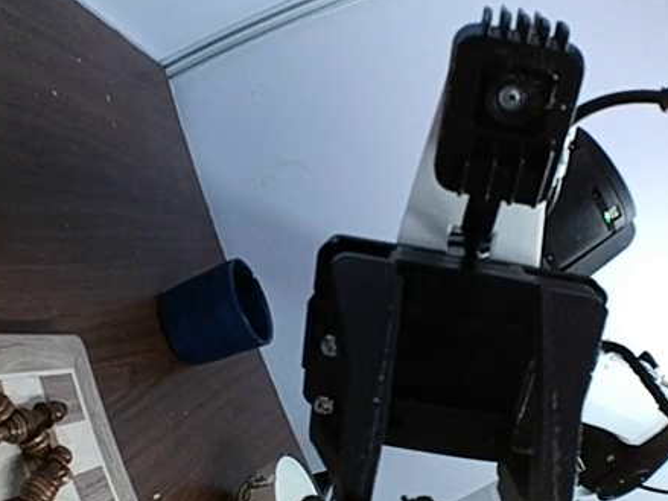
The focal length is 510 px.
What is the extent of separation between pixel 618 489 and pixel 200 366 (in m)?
0.423

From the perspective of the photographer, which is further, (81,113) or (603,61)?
(603,61)

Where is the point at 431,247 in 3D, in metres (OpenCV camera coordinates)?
(0.034, -0.001, 0.176)

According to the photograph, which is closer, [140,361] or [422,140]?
[140,361]

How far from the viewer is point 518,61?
118 mm

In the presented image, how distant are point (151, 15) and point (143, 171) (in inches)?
10.20

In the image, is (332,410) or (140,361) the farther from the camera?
(140,361)

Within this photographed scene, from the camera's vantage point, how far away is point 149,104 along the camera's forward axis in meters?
0.645

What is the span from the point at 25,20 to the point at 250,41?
0.462 metres

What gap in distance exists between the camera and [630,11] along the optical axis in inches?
27.99

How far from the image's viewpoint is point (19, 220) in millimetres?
318

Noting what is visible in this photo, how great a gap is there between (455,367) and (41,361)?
0.234 m

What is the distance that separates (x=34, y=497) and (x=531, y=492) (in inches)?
8.46

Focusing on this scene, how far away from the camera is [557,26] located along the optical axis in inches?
4.55

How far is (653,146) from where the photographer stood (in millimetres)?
695

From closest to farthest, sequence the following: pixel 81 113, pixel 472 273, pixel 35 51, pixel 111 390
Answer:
pixel 472 273 → pixel 111 390 → pixel 35 51 → pixel 81 113

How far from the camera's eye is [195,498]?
393mm

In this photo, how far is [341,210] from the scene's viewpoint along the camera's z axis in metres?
0.760

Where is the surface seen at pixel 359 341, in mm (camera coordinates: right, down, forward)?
(6, 23, 126)

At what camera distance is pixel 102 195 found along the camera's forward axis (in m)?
0.450

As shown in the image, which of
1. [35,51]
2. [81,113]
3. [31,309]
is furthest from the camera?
[81,113]

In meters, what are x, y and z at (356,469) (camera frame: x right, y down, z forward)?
(0.004, 0.045, 0.098)

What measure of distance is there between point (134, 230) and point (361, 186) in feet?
1.210
